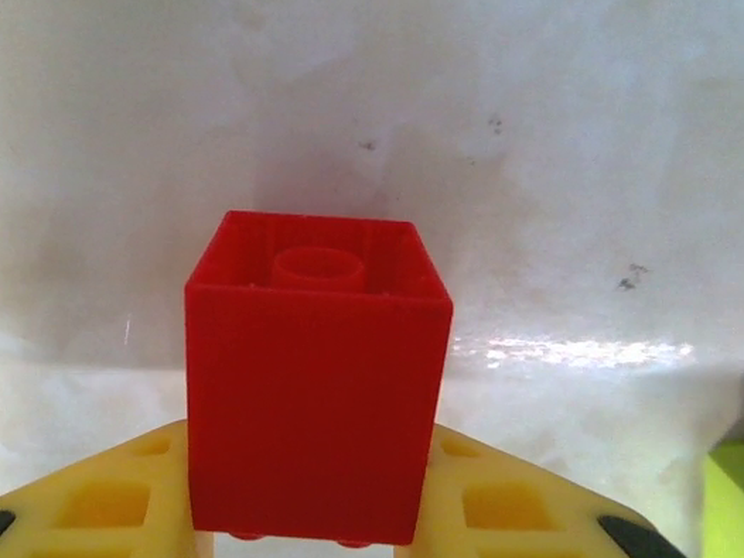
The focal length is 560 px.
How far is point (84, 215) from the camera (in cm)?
10.0
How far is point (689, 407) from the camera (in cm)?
10.9
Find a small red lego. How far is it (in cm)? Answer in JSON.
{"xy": [318, 315], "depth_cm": 6.6}
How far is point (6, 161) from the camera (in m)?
0.097
